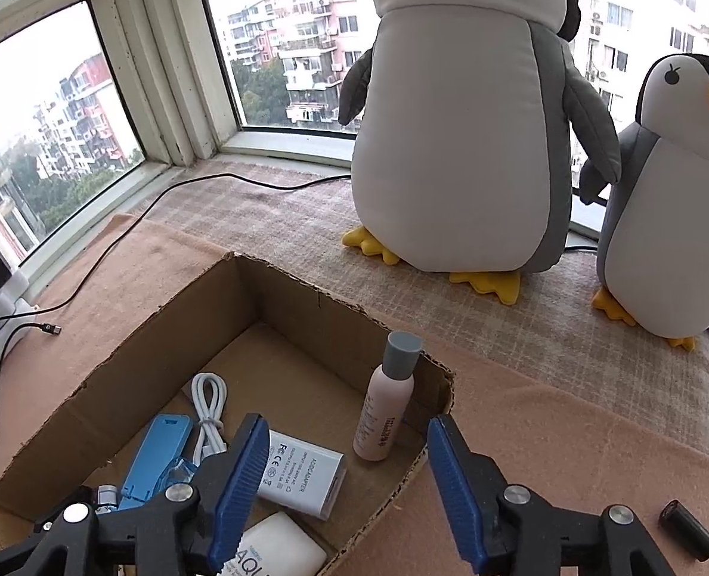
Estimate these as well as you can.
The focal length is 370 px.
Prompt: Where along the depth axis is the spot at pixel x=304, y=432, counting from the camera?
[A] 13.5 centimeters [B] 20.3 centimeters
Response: B

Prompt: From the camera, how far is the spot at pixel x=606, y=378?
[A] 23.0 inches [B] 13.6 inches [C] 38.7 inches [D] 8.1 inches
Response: D

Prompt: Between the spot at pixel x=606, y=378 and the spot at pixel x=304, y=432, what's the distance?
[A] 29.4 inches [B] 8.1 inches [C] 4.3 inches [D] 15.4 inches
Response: B

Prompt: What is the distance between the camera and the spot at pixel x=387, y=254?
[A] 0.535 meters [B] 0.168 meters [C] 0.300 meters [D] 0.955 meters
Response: C

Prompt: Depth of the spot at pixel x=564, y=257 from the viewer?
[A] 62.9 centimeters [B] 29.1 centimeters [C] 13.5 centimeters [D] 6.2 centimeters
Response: B

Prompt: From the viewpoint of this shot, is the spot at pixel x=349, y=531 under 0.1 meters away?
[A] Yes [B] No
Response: B

